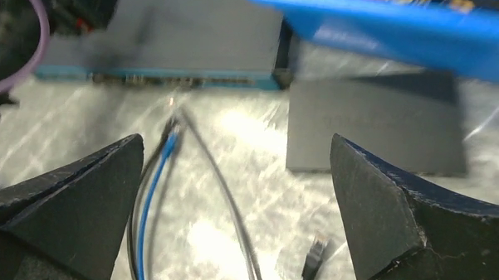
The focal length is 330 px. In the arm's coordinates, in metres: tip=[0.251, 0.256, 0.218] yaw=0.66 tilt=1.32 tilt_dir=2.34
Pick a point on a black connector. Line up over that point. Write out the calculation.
Black connector: pixel (315, 258)
Going straight down, the gripper lands at: (322, 203)
Offset right in the image ≈ -0.008 m
Offset up in the image ≈ -0.049 m
Image right, in the arm's axes = (cos(yaw), sin(yaw)) = (cos(0.66), sin(0.66)) = (0.790, 0.613)
Image up, in the arm's axes = (-sin(yaw), cos(yaw)) = (-0.613, 0.790)
Move = offset right × image right + offset up × image up = -0.008 × (0.790, 0.613) + (-0.049) × (-0.613, 0.790) = (0.024, -0.044) m
Goal = tip + move = (0.251, 0.256) + (0.024, -0.044) = (0.275, 0.212) m
Length of the move = √(0.024² + (-0.044)²) = 0.050 m
Lined up already (within 0.02 m)? 0.050 ≥ 0.02, so no
